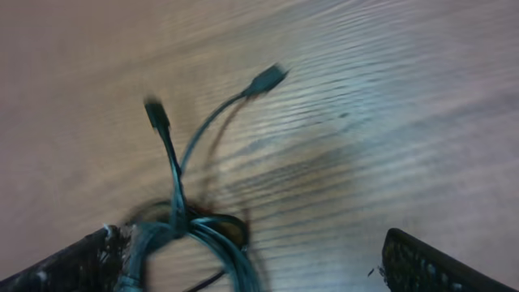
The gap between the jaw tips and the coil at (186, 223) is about 126 millimeters.
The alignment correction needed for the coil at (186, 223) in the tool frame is 55 millimeters to the left and 70 millimeters down.
